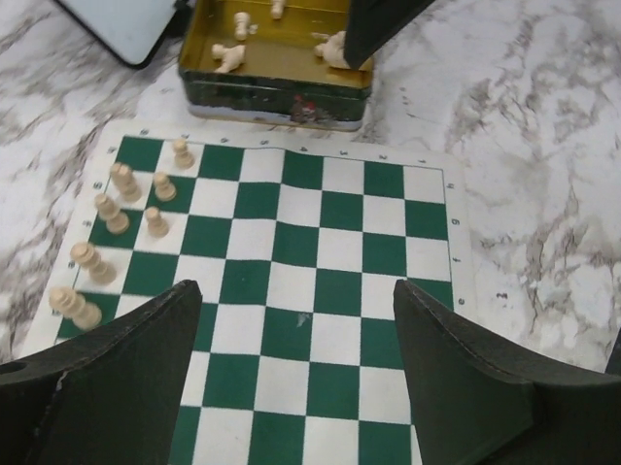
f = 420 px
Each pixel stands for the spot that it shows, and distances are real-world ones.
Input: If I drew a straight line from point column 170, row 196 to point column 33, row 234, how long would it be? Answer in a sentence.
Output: In the real scene, point column 170, row 196 and point column 33, row 234 are separated by 11.1 centimeters, point to point.
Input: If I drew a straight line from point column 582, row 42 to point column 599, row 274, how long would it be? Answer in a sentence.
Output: In the real scene, point column 582, row 42 and point column 599, row 274 are separated by 30.8 centimeters, point to point.
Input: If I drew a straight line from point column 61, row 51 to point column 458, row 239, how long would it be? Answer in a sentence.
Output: In the real scene, point column 61, row 51 and point column 458, row 239 are separated by 43.1 centimeters, point to point.
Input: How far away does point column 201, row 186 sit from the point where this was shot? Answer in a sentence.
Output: The estimated depth of point column 201, row 186 from the camera is 36.7 centimeters.
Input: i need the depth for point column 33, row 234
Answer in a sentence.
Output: Relative to the camera, point column 33, row 234 sits at a depth of 33.7 centimeters.
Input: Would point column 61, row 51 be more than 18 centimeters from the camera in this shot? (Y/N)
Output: Y
